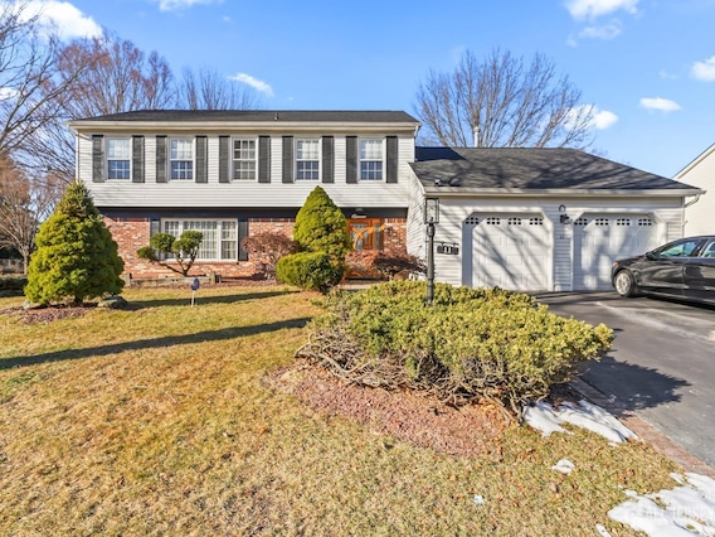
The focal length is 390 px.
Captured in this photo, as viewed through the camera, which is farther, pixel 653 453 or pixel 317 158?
pixel 317 158

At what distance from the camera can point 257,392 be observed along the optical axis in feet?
11.7

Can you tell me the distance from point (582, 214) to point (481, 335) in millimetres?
8514

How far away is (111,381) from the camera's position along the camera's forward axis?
3849 mm

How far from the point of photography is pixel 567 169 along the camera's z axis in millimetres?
11891

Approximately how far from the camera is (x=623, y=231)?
10185 mm

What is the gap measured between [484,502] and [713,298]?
7066 millimetres

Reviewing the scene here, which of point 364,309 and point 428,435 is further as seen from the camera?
point 364,309

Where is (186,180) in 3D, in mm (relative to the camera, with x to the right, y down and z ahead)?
(-5712, -2928, 13100)

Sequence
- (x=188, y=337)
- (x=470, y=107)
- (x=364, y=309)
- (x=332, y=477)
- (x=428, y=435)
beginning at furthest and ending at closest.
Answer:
(x=470, y=107) → (x=188, y=337) → (x=364, y=309) → (x=428, y=435) → (x=332, y=477)

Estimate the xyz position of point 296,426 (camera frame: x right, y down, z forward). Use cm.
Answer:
(-47, 120, 299)

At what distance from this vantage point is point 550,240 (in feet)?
33.1

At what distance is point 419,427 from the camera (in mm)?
2993

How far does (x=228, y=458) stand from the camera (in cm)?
257

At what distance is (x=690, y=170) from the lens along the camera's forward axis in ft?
52.7

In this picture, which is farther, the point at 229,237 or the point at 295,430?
the point at 229,237

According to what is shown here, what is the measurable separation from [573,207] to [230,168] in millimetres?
10355

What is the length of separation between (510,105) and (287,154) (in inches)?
568

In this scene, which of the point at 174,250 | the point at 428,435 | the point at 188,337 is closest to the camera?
the point at 428,435

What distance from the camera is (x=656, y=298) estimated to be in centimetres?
819

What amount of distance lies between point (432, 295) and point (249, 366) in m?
2.20

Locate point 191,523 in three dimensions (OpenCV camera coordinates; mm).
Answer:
(-842, 1296, 1991)

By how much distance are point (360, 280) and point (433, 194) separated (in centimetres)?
379
